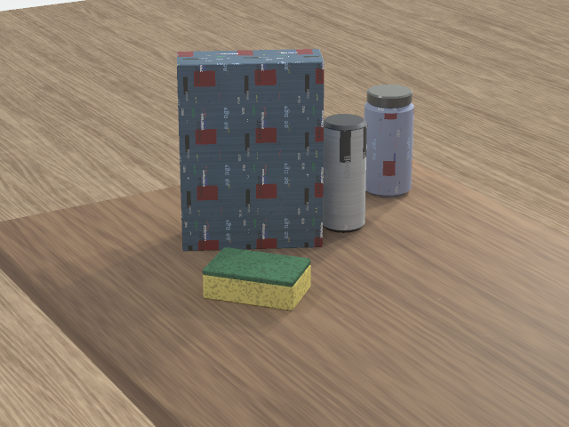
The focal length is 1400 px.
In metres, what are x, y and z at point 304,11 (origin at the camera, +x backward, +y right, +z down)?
(-6.126, 0.088, -0.888)

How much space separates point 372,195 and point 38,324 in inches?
65.71

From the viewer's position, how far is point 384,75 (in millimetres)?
5195

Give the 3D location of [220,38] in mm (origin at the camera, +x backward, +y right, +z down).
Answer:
(-5690, -263, -712)

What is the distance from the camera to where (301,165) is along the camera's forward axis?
5.191 ft

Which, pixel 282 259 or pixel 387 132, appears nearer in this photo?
pixel 282 259

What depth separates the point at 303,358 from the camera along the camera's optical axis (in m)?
1.37

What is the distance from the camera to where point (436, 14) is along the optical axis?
238.64 inches

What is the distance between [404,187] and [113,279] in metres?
0.42

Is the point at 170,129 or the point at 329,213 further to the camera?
the point at 170,129

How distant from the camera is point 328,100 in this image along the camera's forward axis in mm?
4907

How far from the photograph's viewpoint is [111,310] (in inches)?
57.73

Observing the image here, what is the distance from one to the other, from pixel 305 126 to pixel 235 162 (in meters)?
0.09

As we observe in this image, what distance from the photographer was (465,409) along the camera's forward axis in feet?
4.18

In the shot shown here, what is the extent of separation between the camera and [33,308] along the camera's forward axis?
3.35m

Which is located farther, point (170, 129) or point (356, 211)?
point (170, 129)

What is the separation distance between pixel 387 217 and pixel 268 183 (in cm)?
19.2
